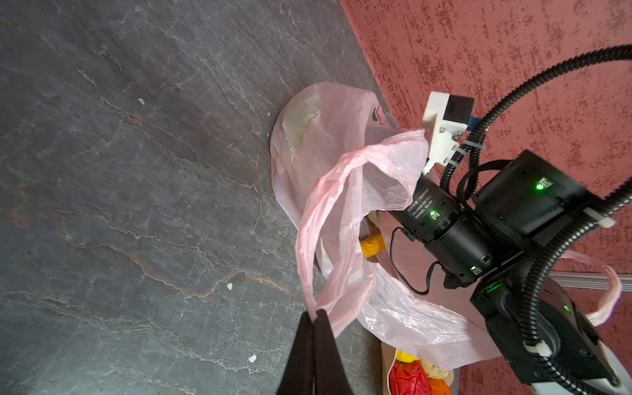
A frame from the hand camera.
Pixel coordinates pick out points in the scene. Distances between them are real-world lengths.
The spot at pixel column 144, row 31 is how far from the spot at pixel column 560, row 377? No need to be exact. Approximately 444 mm.
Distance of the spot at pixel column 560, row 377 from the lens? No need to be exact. 162 mm.
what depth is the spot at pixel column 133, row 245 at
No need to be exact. About 188 mm from the camera.
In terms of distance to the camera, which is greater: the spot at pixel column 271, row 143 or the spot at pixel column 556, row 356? The spot at pixel column 271, row 143, I'd say.
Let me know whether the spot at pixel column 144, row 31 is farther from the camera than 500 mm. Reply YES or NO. NO.
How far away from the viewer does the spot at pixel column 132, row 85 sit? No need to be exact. Maybe 204 mm.
